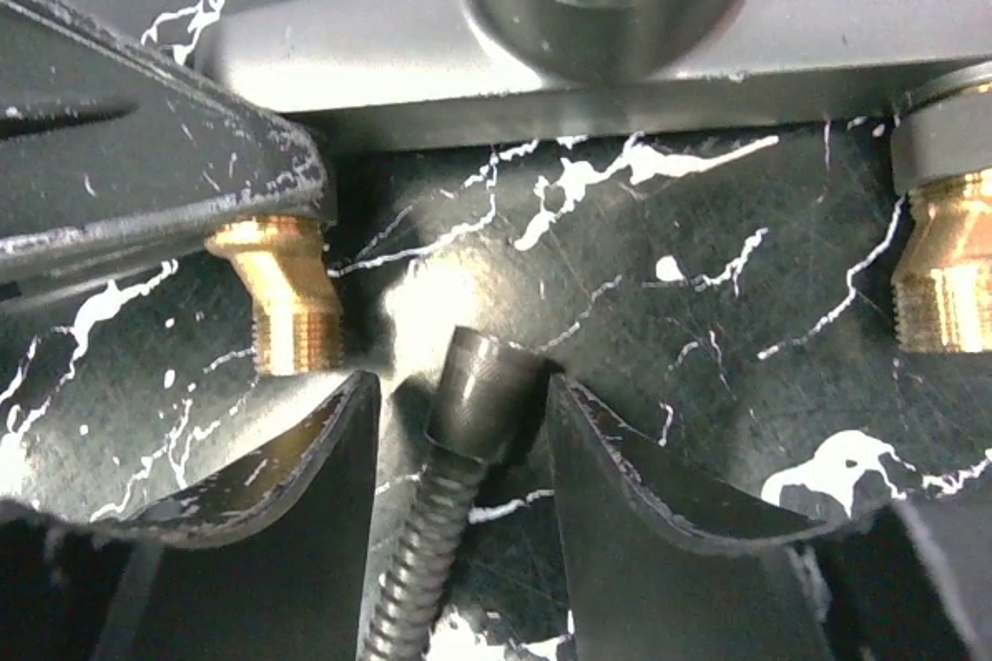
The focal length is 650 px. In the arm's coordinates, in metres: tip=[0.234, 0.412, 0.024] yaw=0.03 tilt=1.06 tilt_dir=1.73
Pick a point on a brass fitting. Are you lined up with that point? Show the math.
Brass fitting: at (942, 281)
Going straight down, the gripper lands at: (459, 390)
Error right in the image ≈ 0.094 m
Error up in the image ≈ 0.016 m
Image right, in the arm's axes = (cos(yaw), sin(yaw)) = (cos(0.03), sin(0.03)) = (1.000, 0.030)
Image up, in the arm's axes = (-sin(yaw), cos(yaw)) = (-0.030, 1.000)
Move = error right × image right + error up × image up = 0.094 × (1.000, 0.030) + 0.016 × (-0.030, 1.000) = (0.094, 0.019) m
Goal = tip + move = (0.234, 0.412) + (0.094, 0.019) = (0.328, 0.431) m
Length of the move = √(0.094² + 0.019²) = 0.096 m
Lined up (within 0.02 m)? 0.096 ≥ 0.02, so no
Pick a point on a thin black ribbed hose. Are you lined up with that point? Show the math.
Thin black ribbed hose: at (406, 610)
Going straight down, the gripper lands at: (459, 390)
Error right in the image ≈ -0.012 m
Error up in the image ≈ -0.050 m
Image right, in the arm's axes = (cos(yaw), sin(yaw)) = (cos(0.03), sin(0.03)) = (1.000, 0.030)
Image up, in the arm's axes = (-sin(yaw), cos(yaw)) = (-0.030, 1.000)
Move = error right × image right + error up × image up = -0.012 × (1.000, 0.030) + (-0.050) × (-0.030, 1.000) = (-0.011, -0.050) m
Goal = tip + move = (0.234, 0.412) + (-0.011, -0.050) = (0.223, 0.362) m
Length of the move = √((-0.011)² + (-0.050)²) = 0.051 m
Lined up (within 0.02 m)? 0.051 ≥ 0.02, so no
